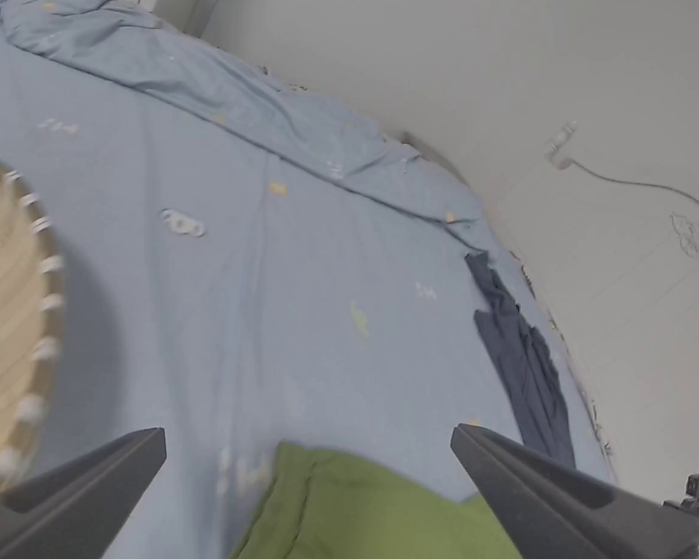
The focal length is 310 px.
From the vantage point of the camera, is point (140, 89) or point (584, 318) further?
point (584, 318)

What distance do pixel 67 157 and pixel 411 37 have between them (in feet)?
5.011

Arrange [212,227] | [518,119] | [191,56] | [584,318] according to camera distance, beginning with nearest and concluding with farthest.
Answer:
[212,227], [191,56], [584,318], [518,119]

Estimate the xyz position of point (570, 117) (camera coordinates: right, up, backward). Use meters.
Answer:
(0.981, 0.693, -1.134)

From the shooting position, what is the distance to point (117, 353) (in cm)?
18.6

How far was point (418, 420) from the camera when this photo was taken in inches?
13.35

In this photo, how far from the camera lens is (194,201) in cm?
33.3

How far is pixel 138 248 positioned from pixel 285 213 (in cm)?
21.9

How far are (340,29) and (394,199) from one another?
3.503 feet

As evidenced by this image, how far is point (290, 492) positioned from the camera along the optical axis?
185mm

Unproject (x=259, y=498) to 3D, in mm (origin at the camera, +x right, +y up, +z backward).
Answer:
(-61, -158, -188)

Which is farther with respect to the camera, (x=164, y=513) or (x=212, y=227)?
(x=212, y=227)

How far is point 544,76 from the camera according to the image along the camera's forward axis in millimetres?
1325

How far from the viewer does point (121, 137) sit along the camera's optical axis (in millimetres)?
318

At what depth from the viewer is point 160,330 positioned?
0.219 m

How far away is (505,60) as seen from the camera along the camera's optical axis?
1340 mm

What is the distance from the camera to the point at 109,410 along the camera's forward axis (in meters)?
0.160

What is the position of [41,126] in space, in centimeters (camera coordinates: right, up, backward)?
(-36.6, 19.1, -24.3)

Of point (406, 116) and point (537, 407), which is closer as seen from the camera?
point (537, 407)

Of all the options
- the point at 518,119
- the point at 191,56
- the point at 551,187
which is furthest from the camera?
the point at 518,119

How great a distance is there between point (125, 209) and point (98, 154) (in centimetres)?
10.2

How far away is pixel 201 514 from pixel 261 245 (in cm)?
28.0

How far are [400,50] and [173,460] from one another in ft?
5.494
